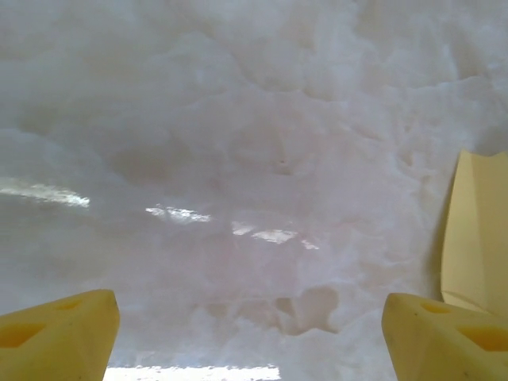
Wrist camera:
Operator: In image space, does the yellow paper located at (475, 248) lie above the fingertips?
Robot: yes
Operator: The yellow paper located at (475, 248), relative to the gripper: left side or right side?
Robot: right
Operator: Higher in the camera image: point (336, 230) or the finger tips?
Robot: point (336, 230)
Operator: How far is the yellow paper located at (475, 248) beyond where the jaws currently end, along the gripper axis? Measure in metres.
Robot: 0.109 m
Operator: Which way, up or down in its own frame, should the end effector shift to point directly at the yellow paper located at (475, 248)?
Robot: down
